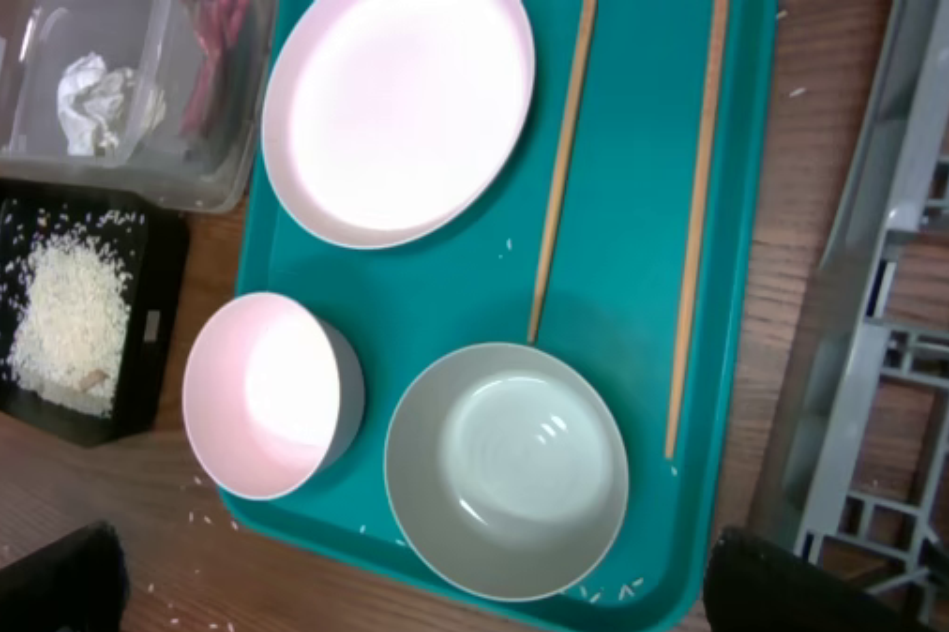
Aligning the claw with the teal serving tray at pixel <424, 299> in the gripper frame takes 0.5 cm right and 6.0 cm down.
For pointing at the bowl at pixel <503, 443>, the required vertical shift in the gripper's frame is down.
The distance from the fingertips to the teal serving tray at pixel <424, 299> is 27.5 cm.
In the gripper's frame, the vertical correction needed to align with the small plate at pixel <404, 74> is 6.2 cm up.
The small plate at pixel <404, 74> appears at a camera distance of 37.7 cm.
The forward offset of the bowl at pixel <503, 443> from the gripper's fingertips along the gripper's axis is 20.5 cm.
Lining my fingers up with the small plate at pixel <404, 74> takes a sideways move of 0.8 cm left.
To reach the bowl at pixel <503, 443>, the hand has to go right.
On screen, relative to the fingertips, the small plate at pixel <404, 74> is higher.
